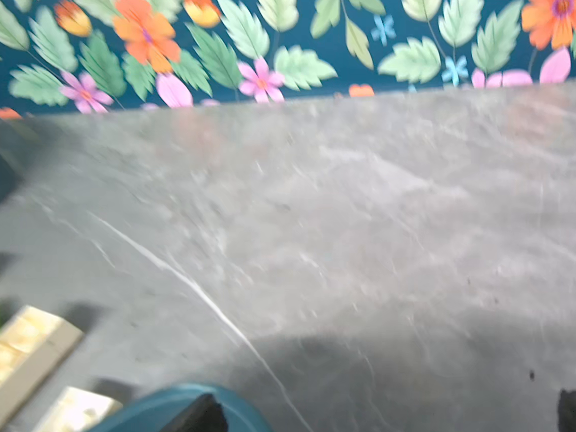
what depth is the point at (x=160, y=186) at
I need it in millimetres. Digits only.

383

Tell me if the point at (x=356, y=61) is farther away than the point at (x=574, y=385).

yes

What depth does the camera see the point at (x=324, y=86) at in millimetres? Digits only.

456

What's the depth to the point at (x=275, y=353) in millimetres? Digits only.

228

Which one is deeper in the image, the point at (x=540, y=366) or the point at (x=283, y=259)?

point at (x=283, y=259)

Measure the point at (x=356, y=61) to the point at (x=160, y=186), straight line. I need it in millimetres. Digits only.

261

